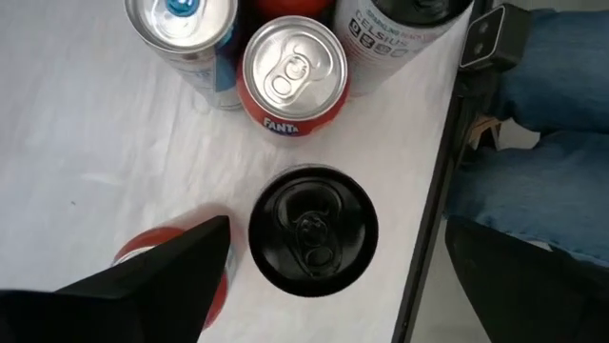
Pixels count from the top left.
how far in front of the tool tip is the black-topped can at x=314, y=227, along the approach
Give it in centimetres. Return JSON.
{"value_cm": 1.1}
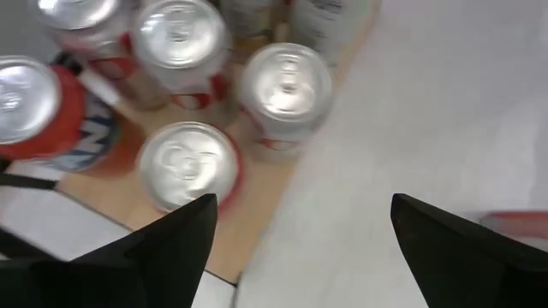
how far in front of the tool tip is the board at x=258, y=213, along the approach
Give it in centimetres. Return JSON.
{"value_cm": 14.5}
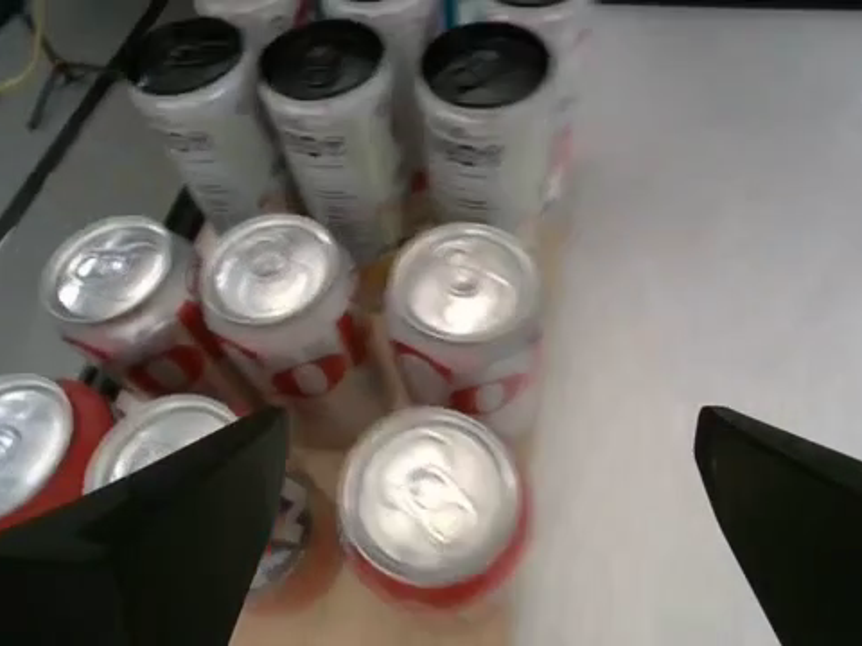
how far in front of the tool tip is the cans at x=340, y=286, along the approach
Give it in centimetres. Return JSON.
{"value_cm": 12.6}
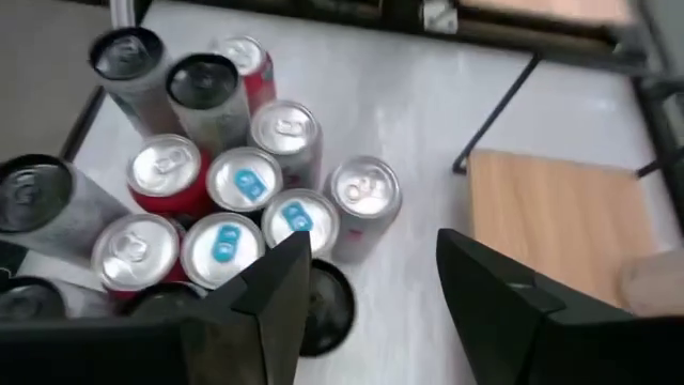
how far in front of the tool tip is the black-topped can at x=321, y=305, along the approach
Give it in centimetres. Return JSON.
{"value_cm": 7.5}
